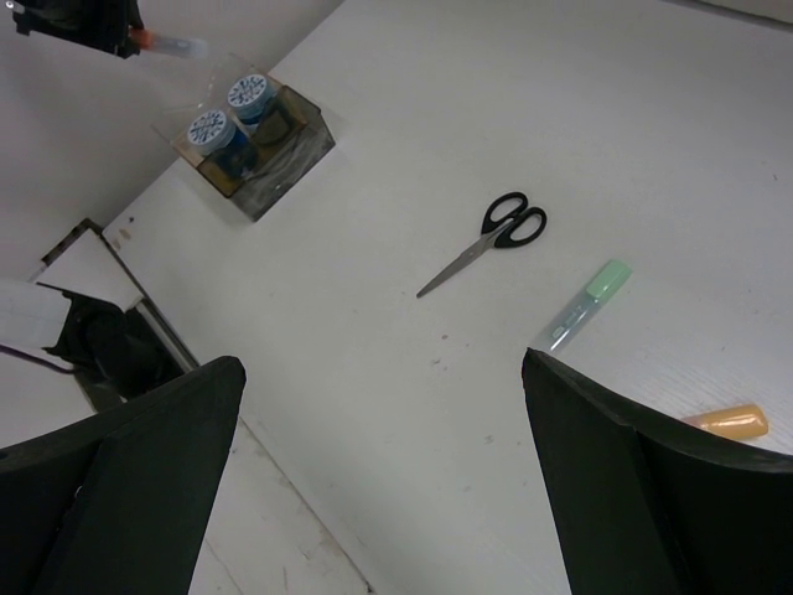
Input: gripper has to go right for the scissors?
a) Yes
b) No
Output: a)
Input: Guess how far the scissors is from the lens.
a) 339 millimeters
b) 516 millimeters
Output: b)
